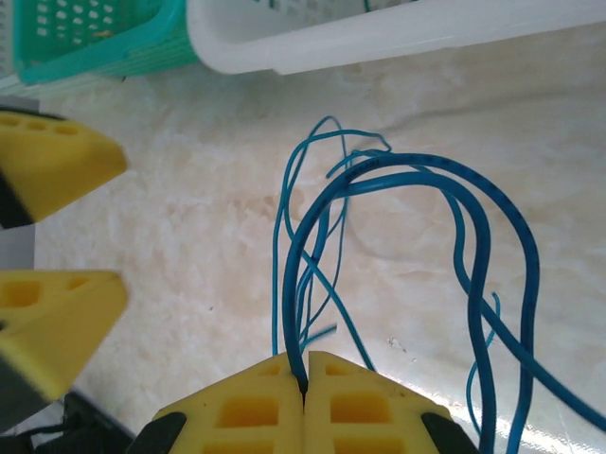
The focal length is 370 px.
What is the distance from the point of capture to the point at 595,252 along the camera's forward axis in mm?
177

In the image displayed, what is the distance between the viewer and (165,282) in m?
0.38

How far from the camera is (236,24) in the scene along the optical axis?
193mm

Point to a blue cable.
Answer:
(407, 161)

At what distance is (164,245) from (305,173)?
0.621 ft

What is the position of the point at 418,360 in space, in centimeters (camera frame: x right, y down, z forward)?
(7.1, 8.0, 22.8)

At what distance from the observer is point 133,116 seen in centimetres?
41.6

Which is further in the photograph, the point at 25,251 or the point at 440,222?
the point at 25,251

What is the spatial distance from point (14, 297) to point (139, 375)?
354 millimetres

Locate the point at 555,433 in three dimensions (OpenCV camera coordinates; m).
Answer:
(0.128, 0.103, 0.187)

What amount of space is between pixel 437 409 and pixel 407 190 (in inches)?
7.12

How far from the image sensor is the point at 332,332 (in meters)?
0.27

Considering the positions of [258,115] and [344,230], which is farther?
[258,115]

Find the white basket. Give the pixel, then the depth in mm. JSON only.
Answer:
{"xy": [379, 39], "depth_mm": 128}

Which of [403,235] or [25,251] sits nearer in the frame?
[403,235]

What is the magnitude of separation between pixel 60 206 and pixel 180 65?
21.7 centimetres

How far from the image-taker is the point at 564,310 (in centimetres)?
18.4

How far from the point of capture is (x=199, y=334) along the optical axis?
0.35m

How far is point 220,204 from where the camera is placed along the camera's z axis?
333mm
